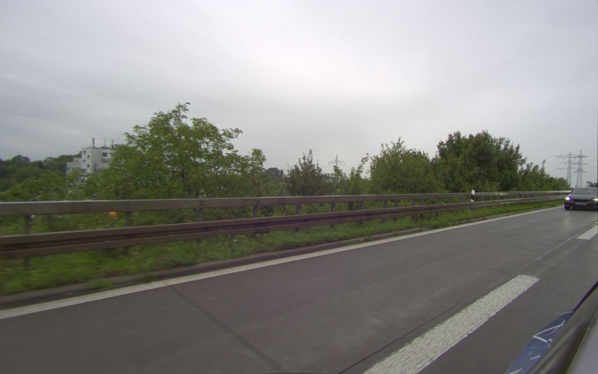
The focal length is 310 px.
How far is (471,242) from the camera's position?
27.1 feet

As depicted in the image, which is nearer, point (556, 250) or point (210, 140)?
point (556, 250)

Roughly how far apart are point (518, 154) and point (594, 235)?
92.8ft

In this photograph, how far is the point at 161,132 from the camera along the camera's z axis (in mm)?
10940

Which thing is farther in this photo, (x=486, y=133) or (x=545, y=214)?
(x=486, y=133)

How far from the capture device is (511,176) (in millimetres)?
31530

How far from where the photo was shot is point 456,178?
26541 millimetres

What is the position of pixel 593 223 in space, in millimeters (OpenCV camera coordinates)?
(11970, 1564, 12413)

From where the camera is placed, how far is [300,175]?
22.4m

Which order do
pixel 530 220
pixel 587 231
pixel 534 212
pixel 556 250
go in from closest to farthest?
pixel 556 250
pixel 587 231
pixel 530 220
pixel 534 212

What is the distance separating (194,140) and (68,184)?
4288mm

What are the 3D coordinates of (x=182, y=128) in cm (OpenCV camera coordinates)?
(-388, -182, 1067)

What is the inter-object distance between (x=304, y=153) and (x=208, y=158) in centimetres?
1097

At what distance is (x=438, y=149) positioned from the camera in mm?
29947

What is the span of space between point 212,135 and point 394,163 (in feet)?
44.3

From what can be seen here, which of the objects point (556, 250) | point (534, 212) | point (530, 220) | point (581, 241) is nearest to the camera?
point (556, 250)

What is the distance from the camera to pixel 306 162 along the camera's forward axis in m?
22.0

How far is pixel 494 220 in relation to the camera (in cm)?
1318

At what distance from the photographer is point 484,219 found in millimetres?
13381

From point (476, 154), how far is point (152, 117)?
27.7 metres

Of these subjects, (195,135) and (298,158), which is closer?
(195,135)

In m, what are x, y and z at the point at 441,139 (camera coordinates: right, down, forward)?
(16.36, -4.75, 34.59)

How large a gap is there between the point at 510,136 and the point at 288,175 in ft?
90.6
